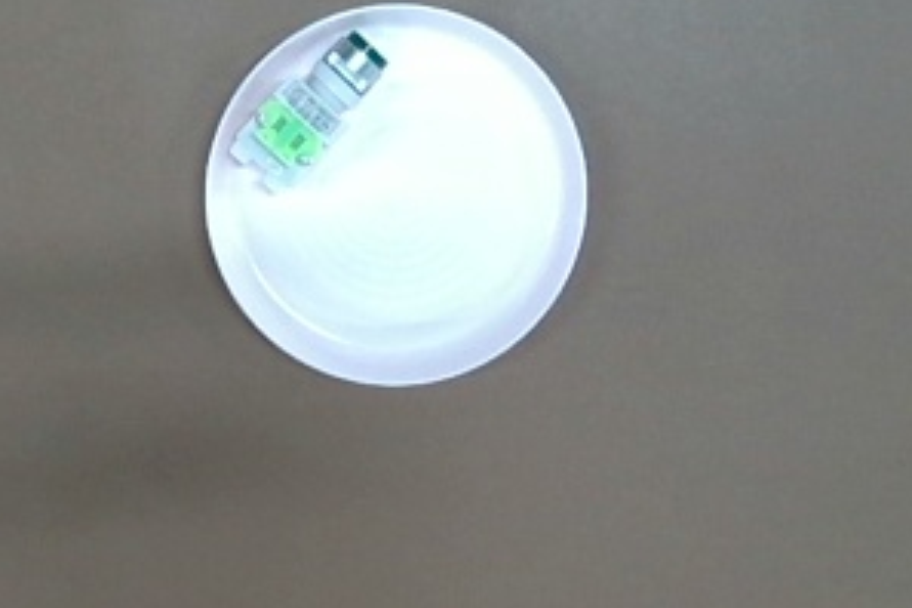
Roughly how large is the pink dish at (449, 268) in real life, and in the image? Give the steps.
Physical span ≈ 18.6 cm
Opposite edges: (310, 367), (480, 27)
Span in pixels = √((480 − 310)² + (367 − 27)²) = 380 px
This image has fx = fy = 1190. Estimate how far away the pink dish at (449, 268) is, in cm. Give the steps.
Distance = focal length × physical span / span in pixels = 1190 × 18.6 / 380 = 58.2 cm
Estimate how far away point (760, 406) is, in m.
0.601
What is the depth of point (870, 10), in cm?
56.5
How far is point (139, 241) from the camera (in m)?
0.608
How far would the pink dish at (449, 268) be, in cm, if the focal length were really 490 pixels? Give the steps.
Distance = focal length × physical span / span in pixels = 490 × 18.6 / 380 = 24.0 cm
